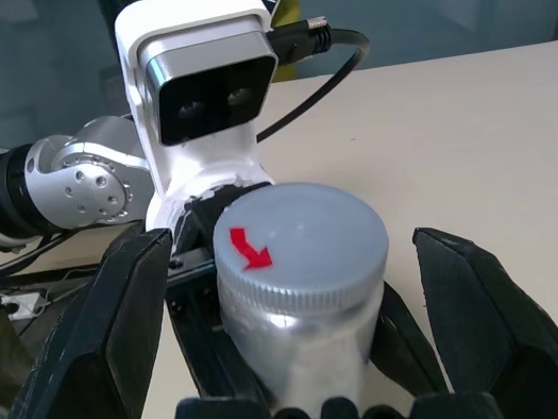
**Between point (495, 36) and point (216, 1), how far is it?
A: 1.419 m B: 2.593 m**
A

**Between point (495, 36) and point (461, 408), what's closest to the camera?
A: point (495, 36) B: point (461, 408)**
B

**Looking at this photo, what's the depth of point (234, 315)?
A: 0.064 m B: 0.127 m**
B

